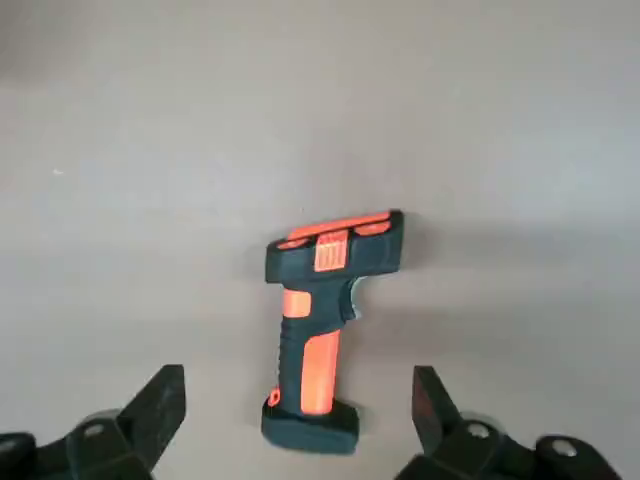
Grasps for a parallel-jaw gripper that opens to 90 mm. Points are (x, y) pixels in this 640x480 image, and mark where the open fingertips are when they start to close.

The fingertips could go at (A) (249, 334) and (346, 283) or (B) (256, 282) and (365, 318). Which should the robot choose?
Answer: B

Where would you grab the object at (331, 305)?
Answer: [[270, 321], [355, 331]]

